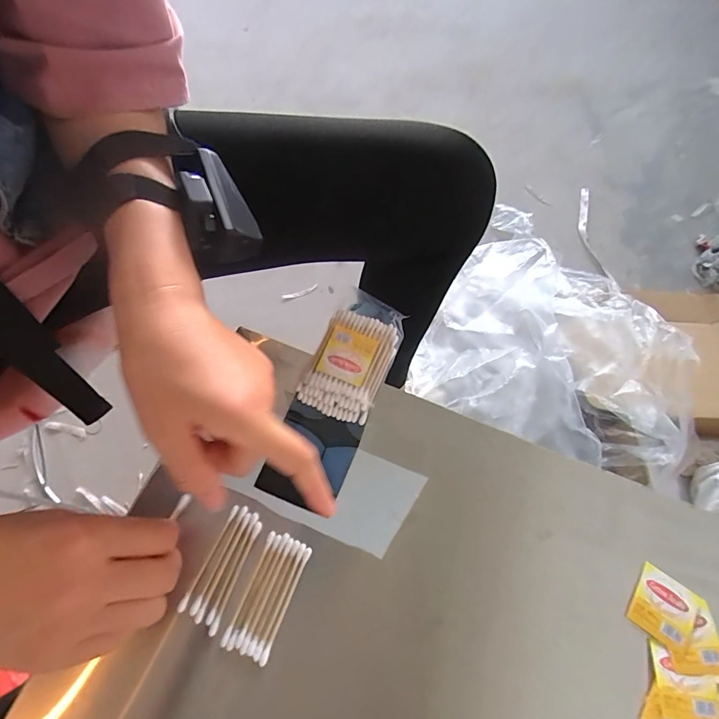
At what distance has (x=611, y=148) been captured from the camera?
3.909 feet

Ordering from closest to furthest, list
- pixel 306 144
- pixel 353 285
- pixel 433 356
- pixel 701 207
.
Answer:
pixel 306 144 < pixel 433 356 < pixel 353 285 < pixel 701 207

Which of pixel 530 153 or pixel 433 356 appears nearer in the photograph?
pixel 433 356

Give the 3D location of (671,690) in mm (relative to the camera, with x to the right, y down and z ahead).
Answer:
(201, 213, 268)

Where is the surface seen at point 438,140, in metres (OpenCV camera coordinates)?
(0.075, -0.208, 0.394)

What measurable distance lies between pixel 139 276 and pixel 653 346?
2.303 ft

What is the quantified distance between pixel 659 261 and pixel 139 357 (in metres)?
1.247

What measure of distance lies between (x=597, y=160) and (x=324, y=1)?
1013 millimetres

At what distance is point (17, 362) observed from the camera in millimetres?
292

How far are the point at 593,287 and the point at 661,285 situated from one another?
1.380 feet

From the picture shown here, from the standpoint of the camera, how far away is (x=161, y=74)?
10.70 inches

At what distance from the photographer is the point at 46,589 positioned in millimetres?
201

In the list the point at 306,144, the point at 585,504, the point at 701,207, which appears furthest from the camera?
the point at 701,207

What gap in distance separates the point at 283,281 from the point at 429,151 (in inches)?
21.97

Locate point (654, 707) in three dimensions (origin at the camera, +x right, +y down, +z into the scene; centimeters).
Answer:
(18.8, 22.2, 26.5)

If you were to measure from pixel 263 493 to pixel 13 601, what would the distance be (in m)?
0.146

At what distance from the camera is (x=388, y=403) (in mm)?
349

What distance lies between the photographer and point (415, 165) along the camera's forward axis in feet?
1.373

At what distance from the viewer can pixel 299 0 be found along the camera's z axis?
1307mm

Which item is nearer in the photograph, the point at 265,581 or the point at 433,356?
the point at 265,581

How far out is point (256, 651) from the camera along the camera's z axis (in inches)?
10.28

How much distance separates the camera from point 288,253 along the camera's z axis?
0.504 m

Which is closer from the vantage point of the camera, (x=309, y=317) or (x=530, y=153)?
(x=309, y=317)
